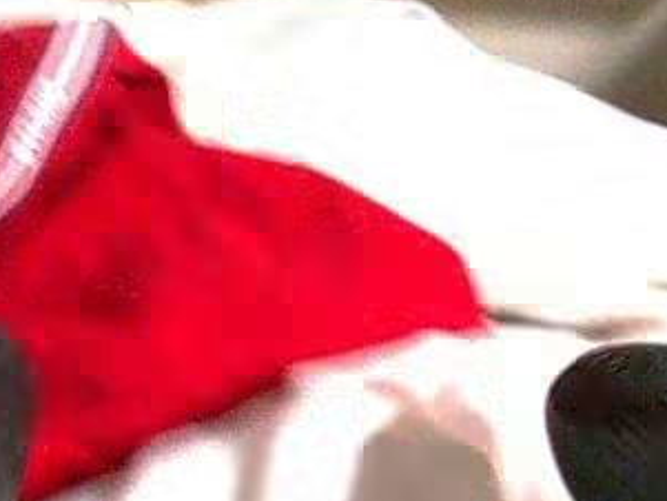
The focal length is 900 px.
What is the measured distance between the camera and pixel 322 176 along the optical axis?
0.644ft

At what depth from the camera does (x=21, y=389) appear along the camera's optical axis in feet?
0.304

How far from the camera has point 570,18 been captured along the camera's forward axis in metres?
0.372

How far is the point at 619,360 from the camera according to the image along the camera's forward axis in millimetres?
95

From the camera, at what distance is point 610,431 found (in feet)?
0.311

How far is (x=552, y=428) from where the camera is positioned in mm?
104

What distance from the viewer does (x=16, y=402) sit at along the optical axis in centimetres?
9.1

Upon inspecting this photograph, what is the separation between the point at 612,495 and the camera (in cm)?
9.5

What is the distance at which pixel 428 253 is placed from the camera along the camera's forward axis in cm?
18.2

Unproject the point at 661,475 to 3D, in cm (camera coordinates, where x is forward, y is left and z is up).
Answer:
(8.6, -3.0, -2.1)
